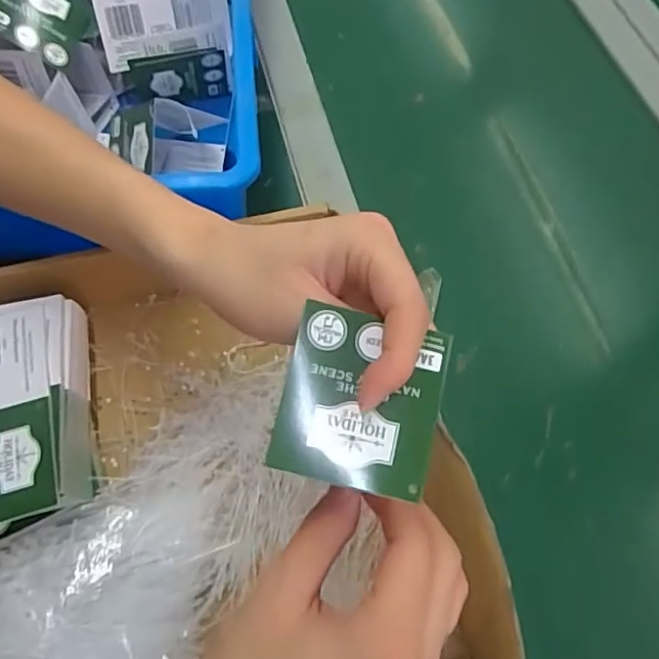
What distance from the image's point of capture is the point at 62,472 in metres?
0.316

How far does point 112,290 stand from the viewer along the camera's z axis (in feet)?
1.295

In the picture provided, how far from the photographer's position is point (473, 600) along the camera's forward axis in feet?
0.973

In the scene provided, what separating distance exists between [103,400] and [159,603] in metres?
0.137

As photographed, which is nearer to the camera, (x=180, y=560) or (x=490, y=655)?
(x=490, y=655)

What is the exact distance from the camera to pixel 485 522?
30.7 cm

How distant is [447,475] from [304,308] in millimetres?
144

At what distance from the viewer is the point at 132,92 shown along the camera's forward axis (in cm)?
50.7

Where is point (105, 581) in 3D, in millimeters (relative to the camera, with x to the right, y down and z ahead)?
(-118, 134, 307)

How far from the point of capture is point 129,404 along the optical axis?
38.1cm

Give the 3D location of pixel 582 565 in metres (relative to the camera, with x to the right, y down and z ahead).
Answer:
(0.160, 0.149, 0.367)

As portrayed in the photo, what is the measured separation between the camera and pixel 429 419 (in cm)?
23.1

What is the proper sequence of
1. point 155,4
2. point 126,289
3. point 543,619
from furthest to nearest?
point 155,4, point 126,289, point 543,619

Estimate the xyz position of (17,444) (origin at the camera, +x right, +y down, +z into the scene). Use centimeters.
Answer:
(-17.1, 6.3, 31.7)

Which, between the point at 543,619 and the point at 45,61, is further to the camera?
the point at 45,61

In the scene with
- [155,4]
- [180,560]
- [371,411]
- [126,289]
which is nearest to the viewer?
[371,411]

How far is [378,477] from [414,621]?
53 mm

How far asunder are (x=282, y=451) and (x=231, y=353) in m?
0.177

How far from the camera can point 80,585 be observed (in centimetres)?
29.7

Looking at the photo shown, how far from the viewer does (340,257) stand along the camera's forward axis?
9.55 inches

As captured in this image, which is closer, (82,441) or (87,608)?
(87,608)

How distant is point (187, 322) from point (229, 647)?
22.6cm

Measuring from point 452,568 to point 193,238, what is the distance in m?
0.185
